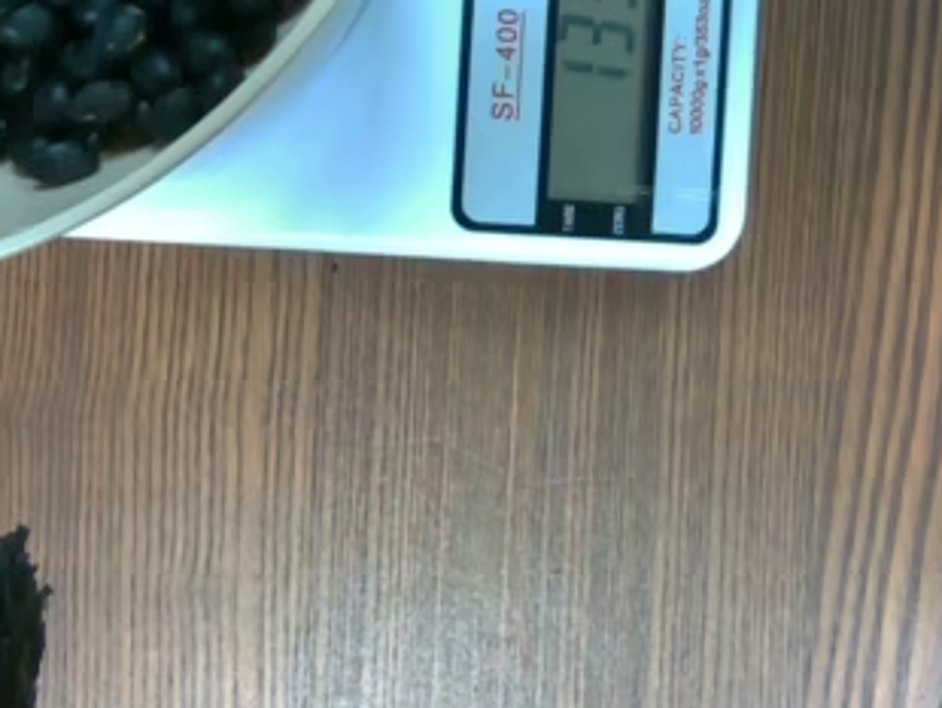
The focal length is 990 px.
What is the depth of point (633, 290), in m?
0.222
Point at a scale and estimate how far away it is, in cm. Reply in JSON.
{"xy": [515, 126], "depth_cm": 20.0}
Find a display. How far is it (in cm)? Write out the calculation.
Location: (597, 156)
Opposite edges: (553, 75), (644, 77)
Span in the image = √((644 - 553)² + (77 - 75)²) = 91 px
Physical span ≈ 1.9 cm
Depth = focal length · physical span / span in the image = 990 · 1.9 / 91 = 20.7 cm
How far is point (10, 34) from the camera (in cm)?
16.4
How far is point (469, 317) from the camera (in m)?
0.221
